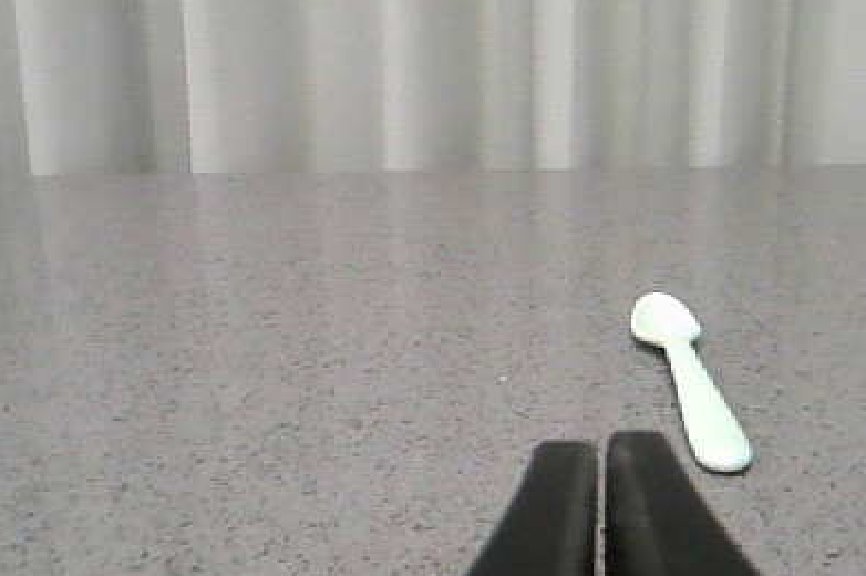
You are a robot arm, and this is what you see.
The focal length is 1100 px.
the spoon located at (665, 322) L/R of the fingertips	right
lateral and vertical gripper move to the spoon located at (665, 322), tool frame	right: 4.0 centimeters, down: 15.7 centimeters
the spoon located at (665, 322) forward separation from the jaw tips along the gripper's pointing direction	36.1 centimeters
